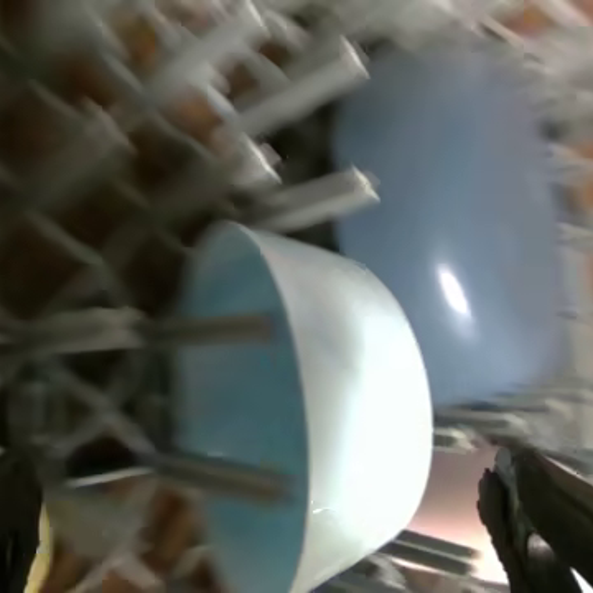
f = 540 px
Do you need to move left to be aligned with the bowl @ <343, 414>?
no
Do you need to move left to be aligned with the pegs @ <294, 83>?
no
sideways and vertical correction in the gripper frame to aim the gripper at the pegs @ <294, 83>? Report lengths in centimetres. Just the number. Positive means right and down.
(1.7, -5.7)
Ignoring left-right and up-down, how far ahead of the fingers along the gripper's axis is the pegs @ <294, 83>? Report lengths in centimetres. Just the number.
19.7
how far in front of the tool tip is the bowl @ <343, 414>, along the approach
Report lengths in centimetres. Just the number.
3.9
